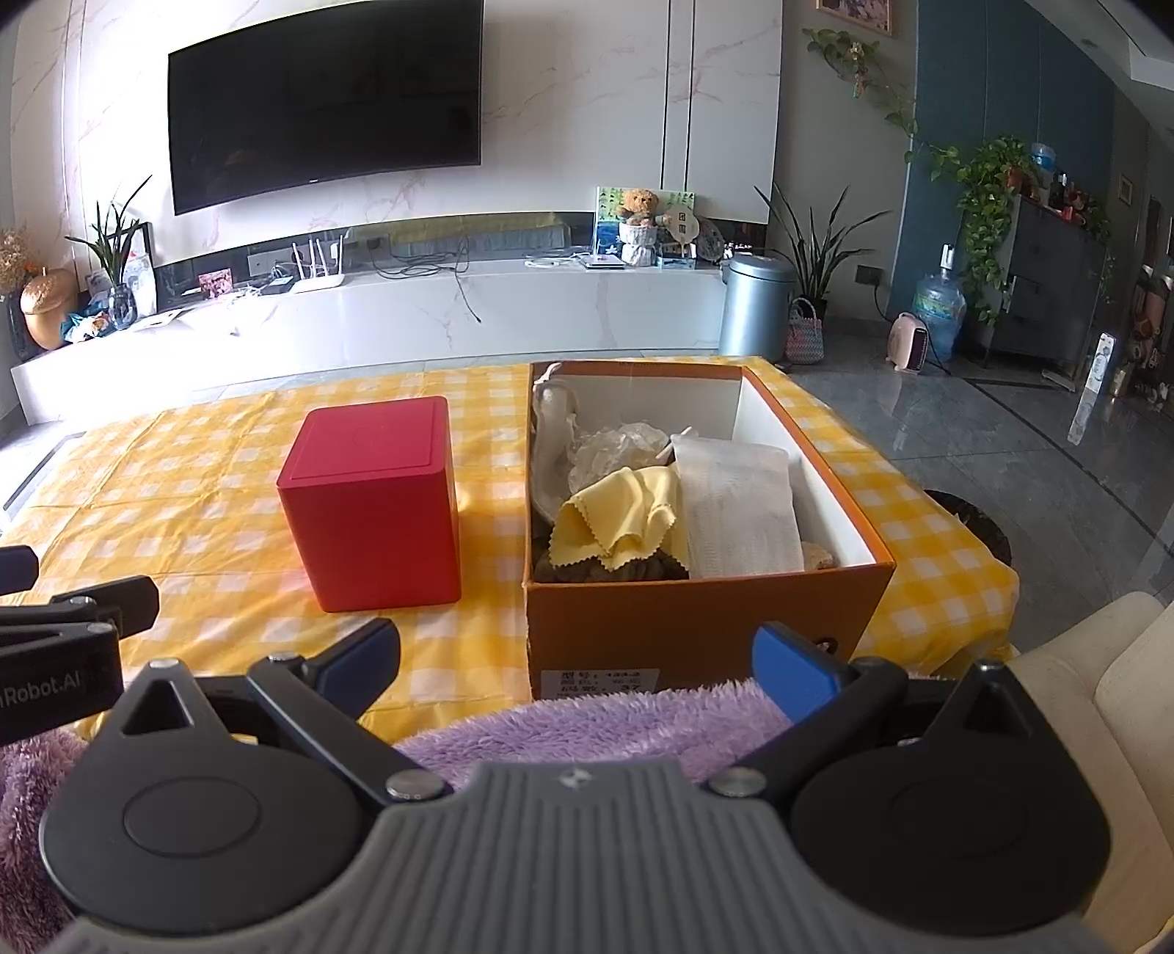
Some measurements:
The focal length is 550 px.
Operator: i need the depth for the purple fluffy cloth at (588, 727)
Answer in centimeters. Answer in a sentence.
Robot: The range from the camera to the purple fluffy cloth at (588, 727) is 22.6 centimeters.
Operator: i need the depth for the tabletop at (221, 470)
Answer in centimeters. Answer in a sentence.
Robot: The range from the camera to the tabletop at (221, 470) is 54.4 centimeters.
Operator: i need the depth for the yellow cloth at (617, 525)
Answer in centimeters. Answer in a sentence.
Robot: The range from the camera to the yellow cloth at (617, 525) is 33.8 centimeters.
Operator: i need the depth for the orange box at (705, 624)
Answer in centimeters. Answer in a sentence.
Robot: The range from the camera to the orange box at (705, 624) is 28.6 centimeters.
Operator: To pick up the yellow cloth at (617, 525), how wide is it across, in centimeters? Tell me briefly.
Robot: The yellow cloth at (617, 525) measures 7.6 centimeters across.
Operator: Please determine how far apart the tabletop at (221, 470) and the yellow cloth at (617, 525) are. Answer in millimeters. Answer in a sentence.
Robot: The segment joining the tabletop at (221, 470) and the yellow cloth at (617, 525) has a length of 489 millimeters.
